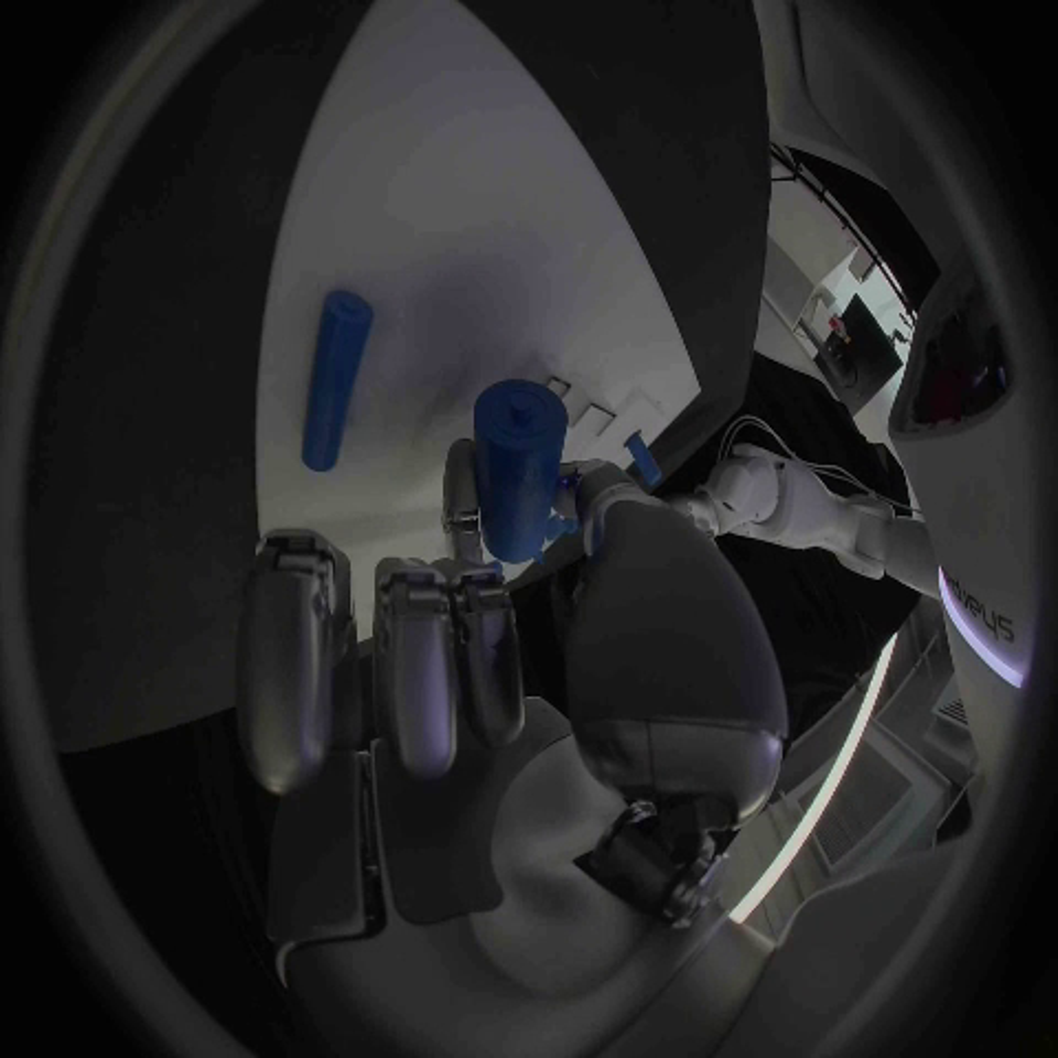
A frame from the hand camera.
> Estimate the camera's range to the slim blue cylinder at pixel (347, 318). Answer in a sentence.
Measured from the camera, the slim blue cylinder at pixel (347, 318) is 6.1 centimeters away.
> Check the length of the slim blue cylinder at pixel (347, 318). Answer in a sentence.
The maximum extent of the slim blue cylinder at pixel (347, 318) is roughly 4.8 centimeters.
